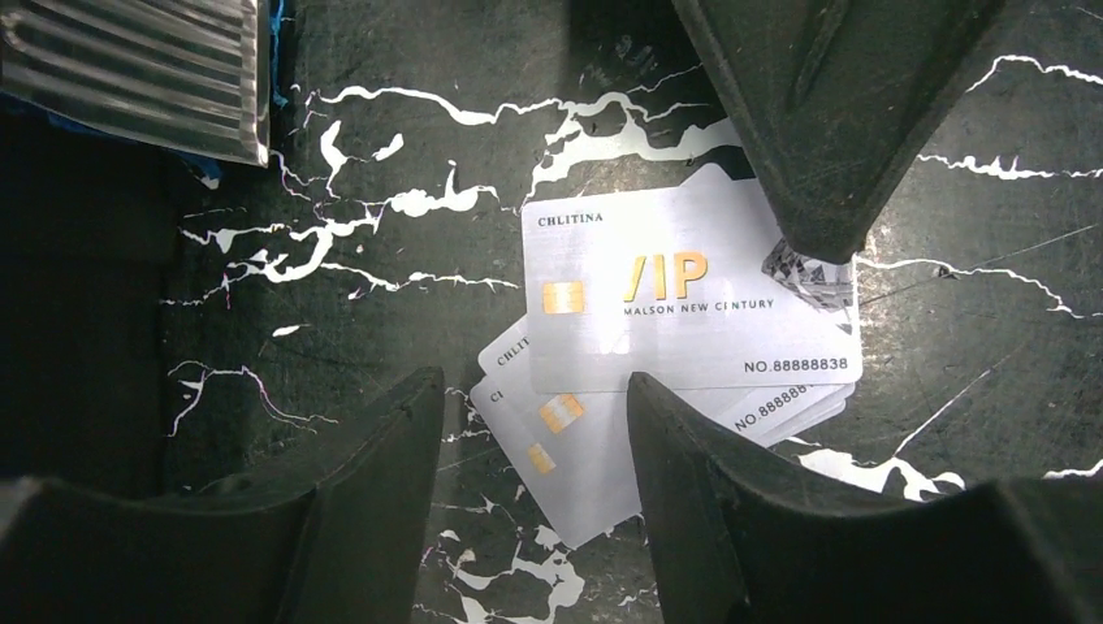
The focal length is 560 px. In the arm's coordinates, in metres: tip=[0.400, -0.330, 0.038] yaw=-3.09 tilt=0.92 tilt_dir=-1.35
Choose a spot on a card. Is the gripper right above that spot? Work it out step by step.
Card: pixel (671, 291)
Where the gripper would land: (540, 380)
Offset right in the picture ≈ 0.036 m
Offset up in the picture ≈ 0.024 m
Picture right, in the arm's axes = (cos(yaw), sin(yaw)) = (cos(-3.09), sin(-3.09)) = (-0.999, -0.052)
Picture up, in the arm's axes = (-sin(yaw), cos(yaw)) = (0.052, -0.999)
Move = offset right × picture right + offset up × picture up = 0.036 × (-0.999, -0.052) + 0.024 × (0.052, -0.999) = (-0.035, -0.026) m
Goal = tip + move = (0.400, -0.330) + (-0.035, -0.026) = (0.365, -0.356) m
Length of the move = √((-0.035)² + (-0.026)²) = 0.044 m
Lined up (within 0.02 m)? 0.044 ≥ 0.02, so no
